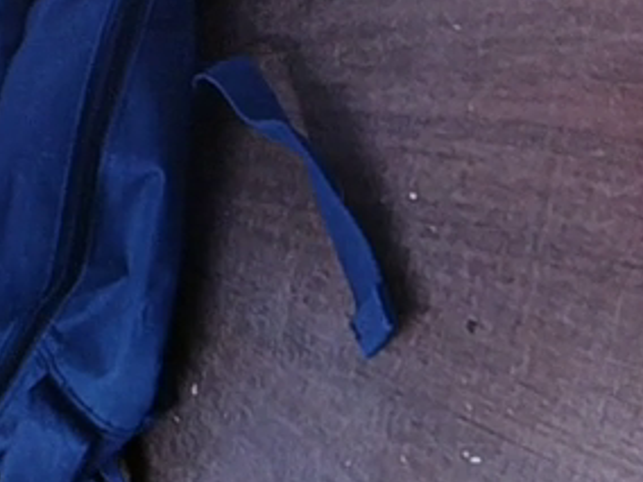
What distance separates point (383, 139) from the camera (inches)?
That's 10.0 inches.
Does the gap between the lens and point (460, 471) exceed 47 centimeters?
no
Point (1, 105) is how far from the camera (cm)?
I'd say 29.6 centimeters.
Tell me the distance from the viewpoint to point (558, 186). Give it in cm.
Looks like 19.6 centimeters.
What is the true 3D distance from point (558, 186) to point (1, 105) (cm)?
~22.2 centimeters
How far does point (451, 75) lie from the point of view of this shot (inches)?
Around 9.2 inches.
